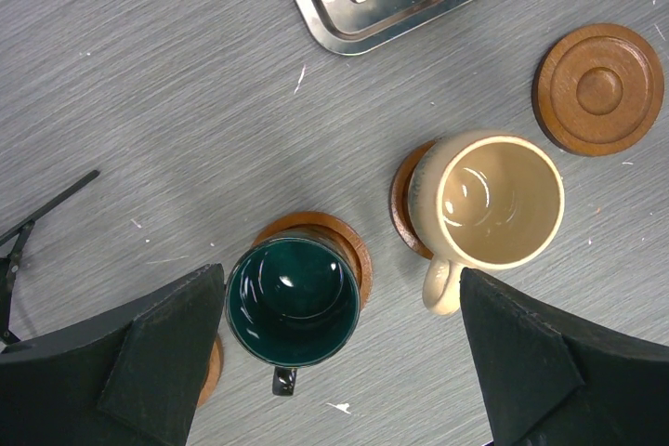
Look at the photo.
Advance the TCP 600 mm along its approach direction: would it remain short of the coaster @ x=600, y=76? Reply YES or NO.
Answer: NO.
Suppose you drive the end effector forward by 100 mm. Would you still come up short of the beige cup @ x=485, y=192? Reply YES or NO.
Answer: YES.
How far are the fingers' ends from the dark green cup @ x=294, y=299?
Answer: Around 206 mm.
Please estimate how far the tray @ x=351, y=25 lies ahead of the gripper tips along its pointing axis.
Answer: Around 260 mm.
The coaster @ x=600, y=76 is on the left or the right of the end effector?
Answer: Right.
side-to-side offset of the beige cup @ x=485, y=192 from fingertips
Answer: Right 119 mm.
